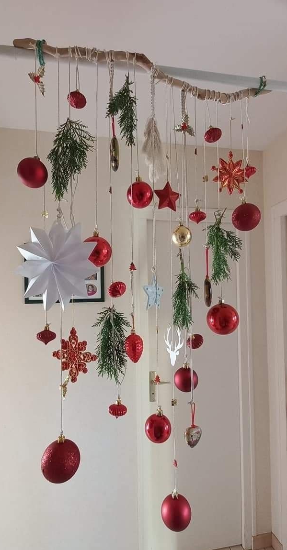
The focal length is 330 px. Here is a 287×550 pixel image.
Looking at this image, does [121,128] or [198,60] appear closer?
[121,128]

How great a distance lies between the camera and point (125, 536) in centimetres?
169

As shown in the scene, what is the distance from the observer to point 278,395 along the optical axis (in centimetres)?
186

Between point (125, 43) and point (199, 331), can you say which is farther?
point (199, 331)

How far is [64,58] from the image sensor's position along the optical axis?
2.15ft

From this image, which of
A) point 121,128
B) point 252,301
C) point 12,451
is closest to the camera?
point 121,128

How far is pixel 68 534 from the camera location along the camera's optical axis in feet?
5.37

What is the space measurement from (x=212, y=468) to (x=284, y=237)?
1371 millimetres

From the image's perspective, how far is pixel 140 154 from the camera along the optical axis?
1.76m

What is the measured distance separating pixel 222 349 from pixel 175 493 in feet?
4.39

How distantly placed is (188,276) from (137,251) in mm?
1080

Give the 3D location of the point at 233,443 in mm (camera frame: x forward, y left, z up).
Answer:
(1906, -522, -980)

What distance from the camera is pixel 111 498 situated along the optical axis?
1696mm

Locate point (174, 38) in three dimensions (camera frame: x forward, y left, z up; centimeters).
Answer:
(108, -10, 76)

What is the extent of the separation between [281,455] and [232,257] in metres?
1.62

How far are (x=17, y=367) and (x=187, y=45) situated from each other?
154cm

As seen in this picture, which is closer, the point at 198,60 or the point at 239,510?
the point at 198,60

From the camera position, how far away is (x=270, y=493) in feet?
6.24

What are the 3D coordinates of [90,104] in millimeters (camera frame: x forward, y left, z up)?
(1454, 230, 744)

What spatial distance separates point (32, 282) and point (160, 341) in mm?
1319

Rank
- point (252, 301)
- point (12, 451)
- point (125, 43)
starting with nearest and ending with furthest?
point (125, 43) < point (12, 451) < point (252, 301)

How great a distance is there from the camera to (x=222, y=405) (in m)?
1.90

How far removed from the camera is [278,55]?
1.17 meters
